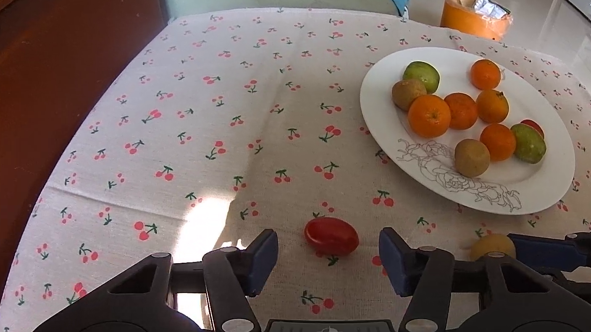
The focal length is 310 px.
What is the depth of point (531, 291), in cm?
7.0
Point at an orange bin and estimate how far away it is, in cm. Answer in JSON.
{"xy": [475, 16], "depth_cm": 66.3}
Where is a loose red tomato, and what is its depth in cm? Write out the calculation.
Location: (331, 236)
Endpoints: (304, 235), (359, 239)
Span in the image = √((359 − 304)² + (239 − 235)²) = 55 px
Actual span ≈ 3.1 cm
Distance = focal length × actual span / span in the image = 310 × 3.1 / 55 = 17.5 cm
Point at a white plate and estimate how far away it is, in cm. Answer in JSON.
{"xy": [553, 172], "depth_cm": 21.4}
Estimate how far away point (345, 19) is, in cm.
36.0
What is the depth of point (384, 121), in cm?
23.8
